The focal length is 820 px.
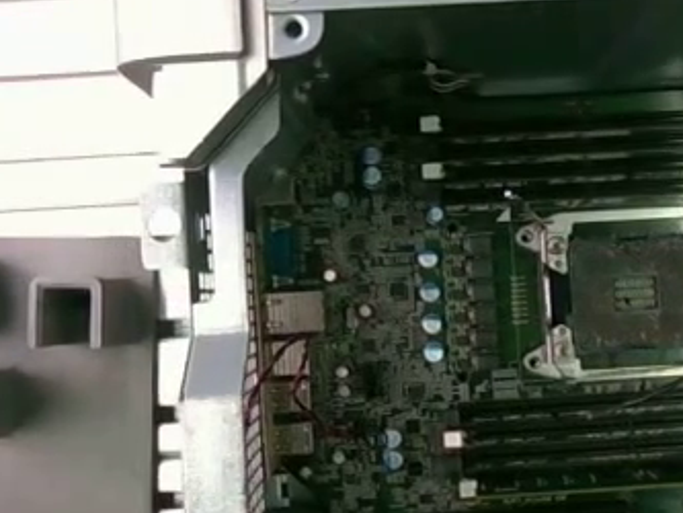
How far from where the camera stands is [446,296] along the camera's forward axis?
14.09 inches

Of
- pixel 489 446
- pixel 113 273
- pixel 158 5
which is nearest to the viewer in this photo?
pixel 158 5

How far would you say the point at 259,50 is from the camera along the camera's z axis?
0.219m

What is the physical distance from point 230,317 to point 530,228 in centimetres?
17.4

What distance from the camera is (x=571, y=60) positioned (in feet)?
0.992

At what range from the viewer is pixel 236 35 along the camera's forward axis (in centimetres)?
21.6

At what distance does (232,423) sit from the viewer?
0.212m

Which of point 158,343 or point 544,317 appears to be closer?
point 544,317

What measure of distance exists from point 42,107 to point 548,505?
297mm

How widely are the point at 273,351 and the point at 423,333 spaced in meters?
0.068

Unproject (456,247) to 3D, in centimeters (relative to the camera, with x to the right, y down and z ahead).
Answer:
(5.1, -0.4, 35.9)

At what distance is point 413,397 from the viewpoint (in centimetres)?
35.7

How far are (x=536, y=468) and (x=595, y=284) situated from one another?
0.085 m

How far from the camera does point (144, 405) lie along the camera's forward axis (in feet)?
1.251

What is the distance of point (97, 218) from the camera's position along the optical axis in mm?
392

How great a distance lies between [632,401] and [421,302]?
10.3 cm

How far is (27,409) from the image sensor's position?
0.384 metres

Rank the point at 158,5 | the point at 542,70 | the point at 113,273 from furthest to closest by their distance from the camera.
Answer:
1. the point at 113,273
2. the point at 542,70
3. the point at 158,5

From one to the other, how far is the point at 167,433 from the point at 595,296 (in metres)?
0.206

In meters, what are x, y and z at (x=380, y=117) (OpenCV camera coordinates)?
(0.018, -0.061, 0.363)

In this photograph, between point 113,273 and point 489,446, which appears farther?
point 113,273

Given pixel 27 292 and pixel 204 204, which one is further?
pixel 27 292

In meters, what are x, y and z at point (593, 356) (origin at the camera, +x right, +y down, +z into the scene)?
(0.112, 0.044, 0.353)
